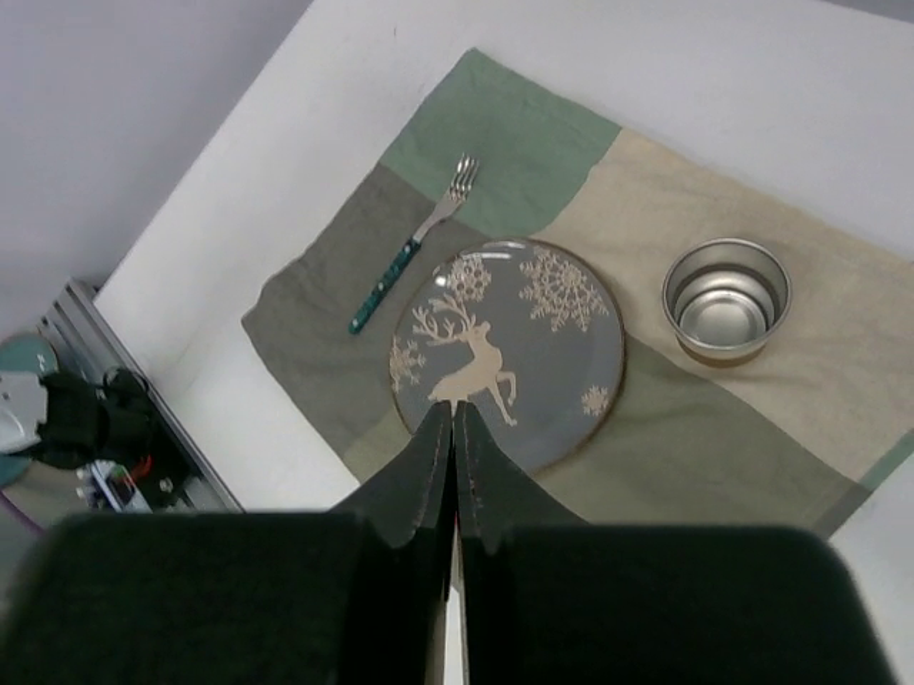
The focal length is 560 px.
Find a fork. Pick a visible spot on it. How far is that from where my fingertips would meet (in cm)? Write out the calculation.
Where the fingertips would meet: at (453, 415), depth ~ 14.9 cm
Fork: at (467, 167), depth ~ 56.8 cm
Forward = object depth - fingertip depth = 56.8 - 14.9 = 41.9 cm
Right of the fingertips ~ 1.1 cm
Down from the fingertips ~ -20.3 cm
Straight-line distance = sqrt(forward**2 + right**2 + down**2) = sqrt(41.9**2 + 1.1**2 + (-20.3)**2) = 46.6 cm
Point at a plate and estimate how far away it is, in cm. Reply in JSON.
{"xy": [511, 328], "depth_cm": 49.9}
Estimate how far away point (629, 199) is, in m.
0.48
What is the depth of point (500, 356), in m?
0.50
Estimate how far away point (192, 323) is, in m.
0.68
